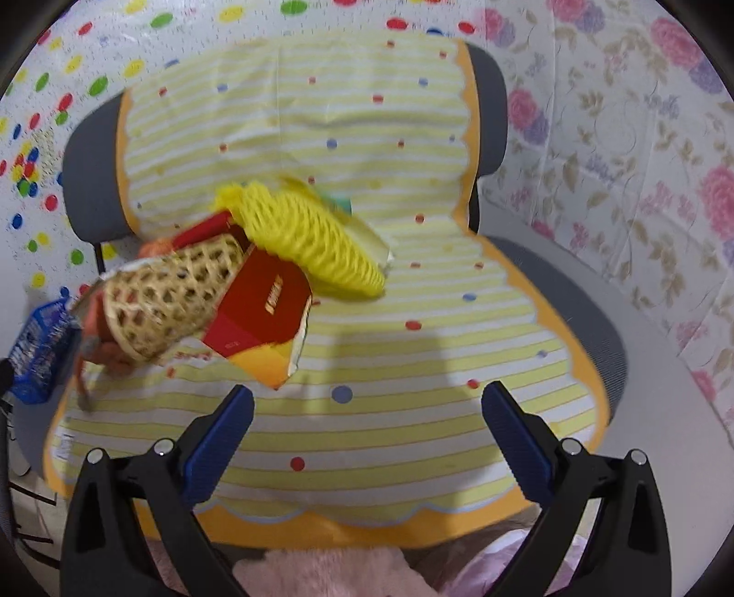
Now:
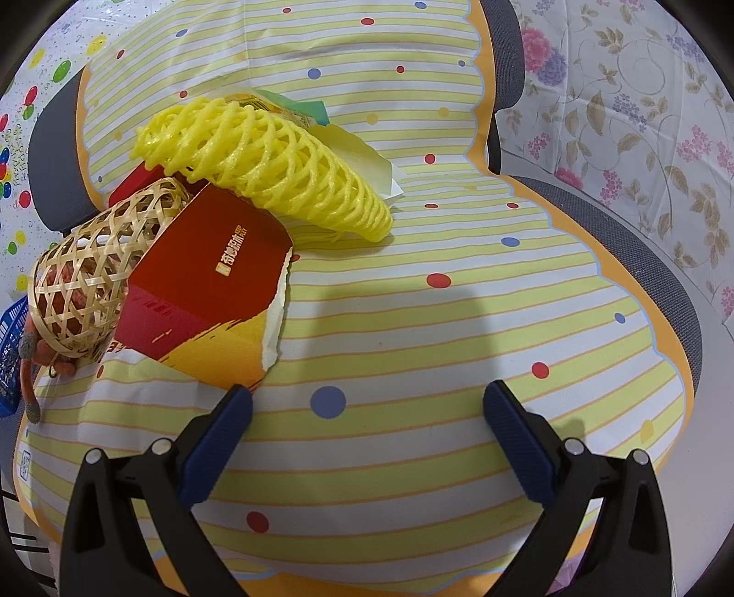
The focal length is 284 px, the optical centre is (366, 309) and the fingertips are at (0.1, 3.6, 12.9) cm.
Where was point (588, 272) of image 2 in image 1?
[525, 320]
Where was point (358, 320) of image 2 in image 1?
[358, 348]
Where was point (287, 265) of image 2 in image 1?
[308, 308]
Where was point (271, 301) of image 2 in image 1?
[297, 331]
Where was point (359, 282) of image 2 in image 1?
[359, 323]
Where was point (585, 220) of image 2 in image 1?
[537, 276]
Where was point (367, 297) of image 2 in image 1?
[365, 334]
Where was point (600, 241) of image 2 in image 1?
[544, 295]
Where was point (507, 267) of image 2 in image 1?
[463, 316]
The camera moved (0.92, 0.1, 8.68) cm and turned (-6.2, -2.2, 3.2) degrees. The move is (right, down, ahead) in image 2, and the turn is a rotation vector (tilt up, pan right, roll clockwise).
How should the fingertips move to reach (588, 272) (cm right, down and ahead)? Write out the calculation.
Match in image 1: (525, 320)
Lens distortion: too large to triangulate
Depth ≈ 15.5 cm
Right of the camera ≈ 15.9 cm
Down from the camera ≈ -2.7 cm
Offset = (right, down, depth) − fingertips = (15.9, -2.7, 15.5) − (0.1, 3.6, 12.9) = (15.8, -6.3, 2.6) cm
If I closed now, would that point be between the fingertips? no
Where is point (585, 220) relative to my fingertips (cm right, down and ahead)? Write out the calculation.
Match in image 1: (537, 276)
Lens distortion: too large to triangulate
Depth ≈ 20.2 cm
Right of the camera ≈ 21.1 cm
Down from the camera ≈ -8.6 cm
Offset = (right, down, depth) − fingertips = (21.1, -8.6, 20.2) − (0.1, 3.6, 12.9) = (21.0, -12.2, 7.3) cm
If I closed now, would that point be between the fingertips? no
